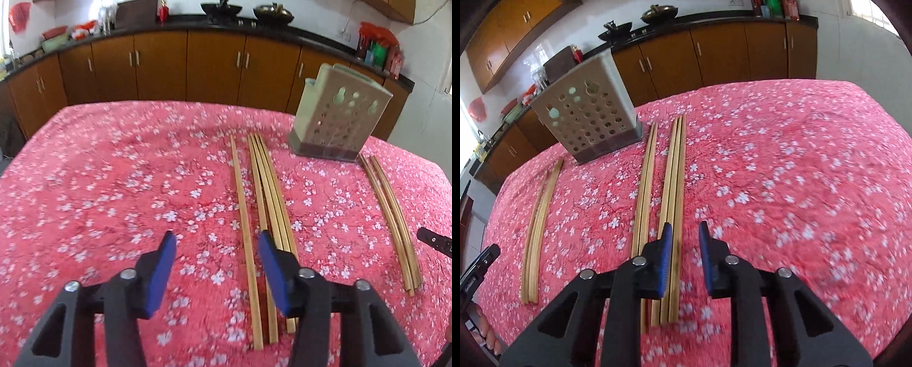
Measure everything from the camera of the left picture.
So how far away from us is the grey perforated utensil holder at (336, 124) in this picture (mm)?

244 millimeters

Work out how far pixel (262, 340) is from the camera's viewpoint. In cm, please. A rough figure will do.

12 centimeters

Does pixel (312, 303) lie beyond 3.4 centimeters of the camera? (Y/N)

Y

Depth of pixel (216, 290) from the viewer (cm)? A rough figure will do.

15 centimeters

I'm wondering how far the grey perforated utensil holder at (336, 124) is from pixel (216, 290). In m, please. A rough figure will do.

0.26 meters

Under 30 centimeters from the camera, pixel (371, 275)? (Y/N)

Y

